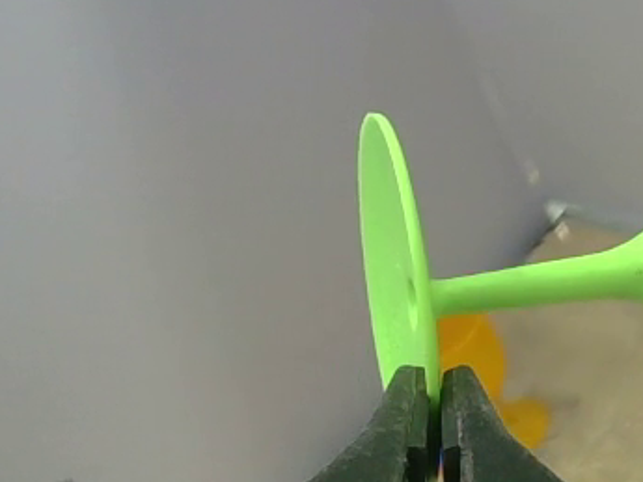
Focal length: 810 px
### Give an estimate of the distance between the surface at (x=533, y=330) and the surface at (x=500, y=51).
31.7 centimetres.

### Along the viewing direction, how far away is the surface at (x=500, y=51)?
90.5 centimetres.

### Estimate how far from the lens the surface at (x=189, y=268) is.
81.4 centimetres.

### Is the surface at (x=533, y=330) nearer to the point the photo was taken from than the surface at (x=60, y=322)? True or false?
False.

